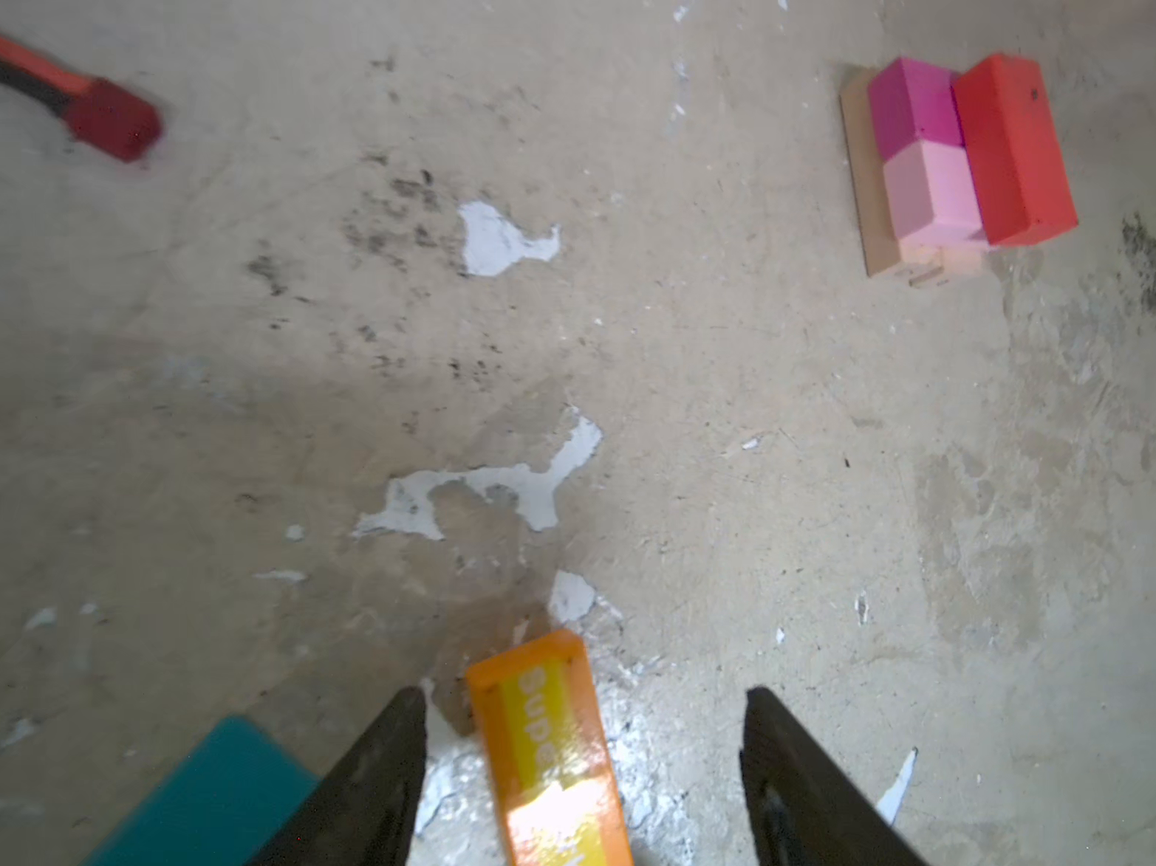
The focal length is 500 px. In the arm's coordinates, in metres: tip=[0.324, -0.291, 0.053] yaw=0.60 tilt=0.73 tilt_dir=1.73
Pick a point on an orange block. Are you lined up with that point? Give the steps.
Orange block: at (532, 687)
Spot straight below the gripper: (539, 684)
Error right in the image ≈ -0.003 m
Error up in the image ≈ -0.001 m
Image right, in the arm's axes = (cos(yaw), sin(yaw)) = (cos(0.60), sin(0.60)) = (0.825, 0.565)
Image up, in the arm's axes = (-sin(yaw), cos(yaw)) = (-0.565, 0.825)
Move = error right × image right + error up × image up = -0.003 × (0.825, 0.565) + (-0.001) × (-0.565, 0.825) = (-0.002, -0.003) m
New position = tip + move = (0.324, -0.291) + (-0.002, -0.003) = (0.322, -0.294) m
Length of the move = √((-0.002)² + (-0.003)²) = 0.004 m
Lined up (within 0.02 m)? 0.004 < 0.02, so yes
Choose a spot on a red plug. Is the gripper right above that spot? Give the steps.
Red plug: at (108, 118)
Spot straight below the gripper: (539, 684)
Error right in the image ≈ -0.097 m
Error up in the image ≈ 0.116 m
Image right, in the arm's axes = (cos(yaw), sin(yaw)) = (cos(0.60), sin(0.60)) = (0.825, 0.565)
Image up, in the arm's axes = (-sin(yaw), cos(yaw)) = (-0.565, 0.825)
Move = error right × image right + error up × image up = -0.097 × (0.825, 0.565) + 0.116 × (-0.565, 0.825) = (-0.146, 0.041) m
New position = tip + move = (0.324, -0.291) + (-0.146, 0.041) = (0.178, -0.250) m
Length of the move = √((-0.146)² + 0.041²) = 0.152 m
Lined up (within 0.02 m)? 0.152 ≥ 0.02, so no
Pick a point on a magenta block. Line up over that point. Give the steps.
Magenta block: at (911, 90)
Spot straight below the gripper: (539, 684)
Error right in the image ≈ 0.128 m
Error up in the image ≈ 0.179 m
Image right, in the arm's axes = (cos(yaw), sin(yaw)) = (cos(0.60), sin(0.60)) = (0.825, 0.565)
Image up, in the arm's axes = (-sin(yaw), cos(yaw)) = (-0.565, 0.825)
Move = error right × image right + error up × image up = 0.128 × (0.825, 0.565) + 0.179 × (-0.565, 0.825) = (0.004, 0.220) m
New position = tip + move = (0.324, -0.291) + (0.004, 0.220) = (0.328, -0.071) m
Length of the move = √(0.004² + 0.220²) = 0.220 m
Lined up to begin with (within 0.02 m)? 0.220 ≥ 0.02, so no
